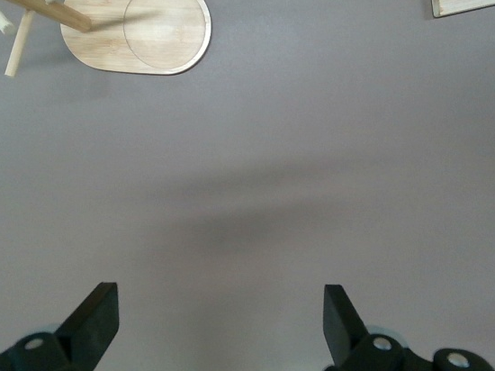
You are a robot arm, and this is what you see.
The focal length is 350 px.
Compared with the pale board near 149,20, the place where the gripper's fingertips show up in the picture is lower.
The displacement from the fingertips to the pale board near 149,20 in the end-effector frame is 13 centimetres left, 23 centimetres up and 36 centimetres forward.
